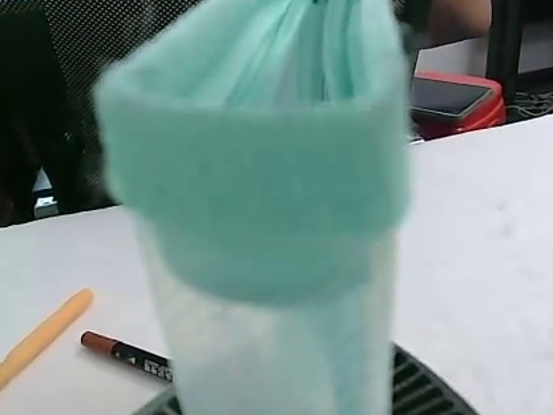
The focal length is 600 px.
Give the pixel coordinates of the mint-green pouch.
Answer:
[269, 225]

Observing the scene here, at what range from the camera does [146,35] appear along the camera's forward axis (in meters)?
0.593

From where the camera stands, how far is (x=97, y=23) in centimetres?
57.8

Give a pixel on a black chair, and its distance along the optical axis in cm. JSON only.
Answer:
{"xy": [56, 67], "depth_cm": 60.4}

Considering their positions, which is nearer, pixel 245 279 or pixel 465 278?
pixel 245 279

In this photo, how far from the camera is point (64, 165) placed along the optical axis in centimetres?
68.5

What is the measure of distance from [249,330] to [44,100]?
1.869 ft

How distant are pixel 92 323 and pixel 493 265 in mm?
233

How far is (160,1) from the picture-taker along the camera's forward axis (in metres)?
0.575

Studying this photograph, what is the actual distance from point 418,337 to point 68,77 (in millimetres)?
462

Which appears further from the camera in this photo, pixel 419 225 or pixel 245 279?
pixel 419 225

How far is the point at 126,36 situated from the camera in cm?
59.1

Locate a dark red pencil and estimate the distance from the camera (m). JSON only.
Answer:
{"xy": [128, 355], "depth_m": 0.314}

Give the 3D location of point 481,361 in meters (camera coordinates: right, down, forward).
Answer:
(0.098, 0.073, 0.280)

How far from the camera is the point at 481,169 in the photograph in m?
0.422

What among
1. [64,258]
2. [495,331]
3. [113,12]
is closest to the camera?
[495,331]

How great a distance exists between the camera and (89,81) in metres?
0.621

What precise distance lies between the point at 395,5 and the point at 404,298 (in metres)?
0.418

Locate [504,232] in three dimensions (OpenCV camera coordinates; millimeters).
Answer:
(138, 15, 359)

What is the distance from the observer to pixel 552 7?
83.37 inches
